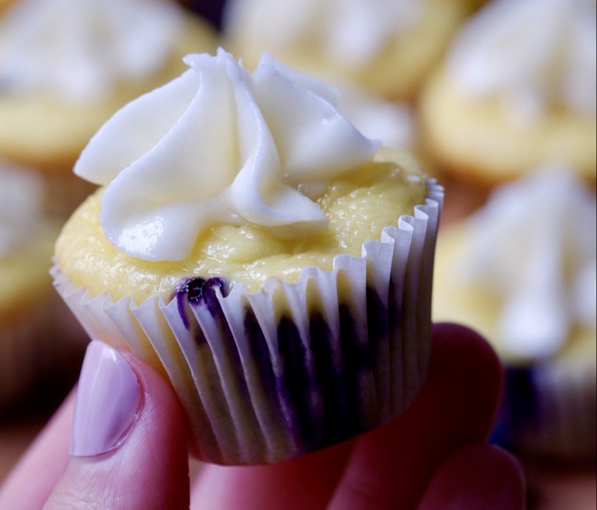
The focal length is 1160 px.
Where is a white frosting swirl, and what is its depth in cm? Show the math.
Pixel: (218, 154)
Opposite edges: (81, 176), (347, 121)
Apparent span = √((347 - 81)² + (176 - 121)²) = 272 px
Physical span ≈ 3.2 cm
Depth = focal length · physical span / apparent span = 1160 · 3.2 / 272 = 13.6 cm
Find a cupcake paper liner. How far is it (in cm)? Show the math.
Pixel: (287, 344)
Opposite edges: (93, 338), (427, 317)
Apparent span = √((427 - 93)² + (338 - 317)²) = 335 px
Physical span ≈ 3.8 cm
Depth = focal length · physical span / apparent span = 1160 · 3.8 / 335 = 13.2 cm
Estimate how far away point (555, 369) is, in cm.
18.5
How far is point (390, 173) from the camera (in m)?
0.139
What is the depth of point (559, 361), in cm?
18.5
